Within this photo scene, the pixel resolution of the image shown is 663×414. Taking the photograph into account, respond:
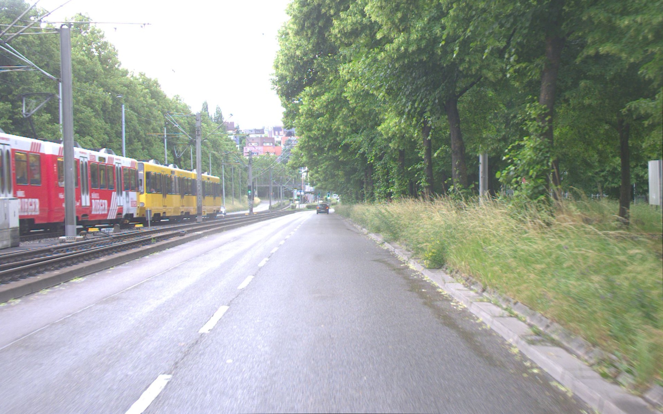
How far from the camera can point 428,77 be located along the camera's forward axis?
29.5m

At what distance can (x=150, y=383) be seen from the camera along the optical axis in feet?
30.5

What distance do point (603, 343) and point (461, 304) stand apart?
6565 millimetres

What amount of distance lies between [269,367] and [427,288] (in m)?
8.55

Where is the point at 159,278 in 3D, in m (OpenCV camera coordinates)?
(-2.99, 1.32, 20.89)

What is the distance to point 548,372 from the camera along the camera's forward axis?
32.5 feet

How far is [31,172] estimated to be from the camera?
39.7 meters

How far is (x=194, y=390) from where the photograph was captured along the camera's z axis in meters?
9.13

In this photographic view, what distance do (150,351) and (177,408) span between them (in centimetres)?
305

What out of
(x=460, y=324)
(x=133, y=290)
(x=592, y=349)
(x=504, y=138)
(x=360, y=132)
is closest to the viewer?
(x=592, y=349)

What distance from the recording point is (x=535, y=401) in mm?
8753

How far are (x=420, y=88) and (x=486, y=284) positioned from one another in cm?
1345

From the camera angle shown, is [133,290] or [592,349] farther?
[133,290]

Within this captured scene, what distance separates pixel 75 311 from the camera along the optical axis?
1489 cm

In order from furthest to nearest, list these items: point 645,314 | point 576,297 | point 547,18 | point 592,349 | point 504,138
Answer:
point 504,138
point 547,18
point 576,297
point 592,349
point 645,314

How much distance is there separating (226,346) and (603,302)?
11.9ft

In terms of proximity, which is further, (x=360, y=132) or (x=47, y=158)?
(x=360, y=132)

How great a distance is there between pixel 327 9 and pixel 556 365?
1986 centimetres

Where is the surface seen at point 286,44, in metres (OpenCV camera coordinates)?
(-1.46, -5.43, 40.71)

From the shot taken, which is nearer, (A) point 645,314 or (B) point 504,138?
(A) point 645,314

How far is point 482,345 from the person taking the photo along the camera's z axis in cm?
1178

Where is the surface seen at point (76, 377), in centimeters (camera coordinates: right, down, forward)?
(-205, 141, 960)

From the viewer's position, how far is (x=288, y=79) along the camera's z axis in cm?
3912
